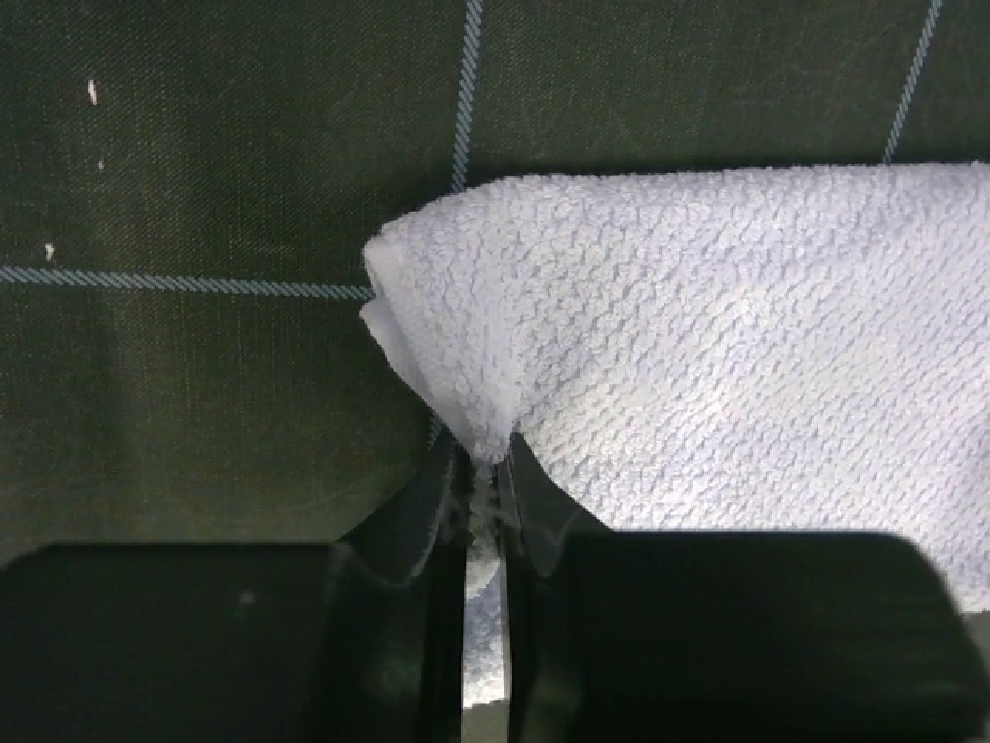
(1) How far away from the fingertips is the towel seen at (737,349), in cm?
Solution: 6.5 cm
